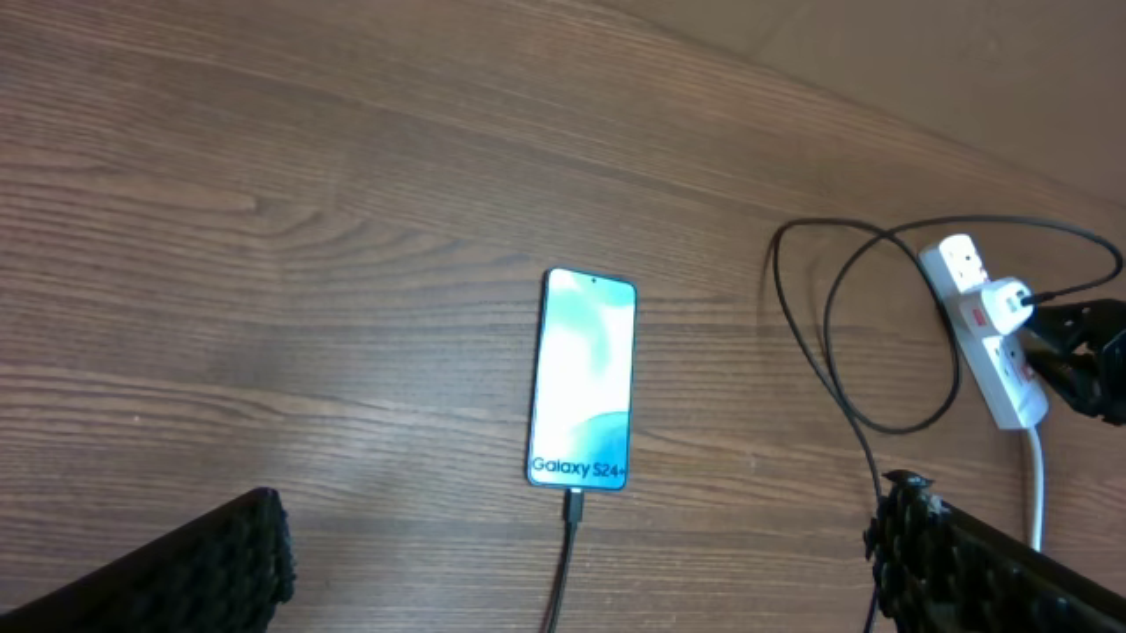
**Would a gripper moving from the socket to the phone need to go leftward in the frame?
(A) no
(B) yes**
(B) yes

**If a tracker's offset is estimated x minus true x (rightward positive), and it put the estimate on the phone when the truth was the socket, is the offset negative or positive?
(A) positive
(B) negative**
(B) negative

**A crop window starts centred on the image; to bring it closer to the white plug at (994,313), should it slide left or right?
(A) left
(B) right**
(B) right

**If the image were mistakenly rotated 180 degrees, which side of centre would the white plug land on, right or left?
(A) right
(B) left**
(B) left

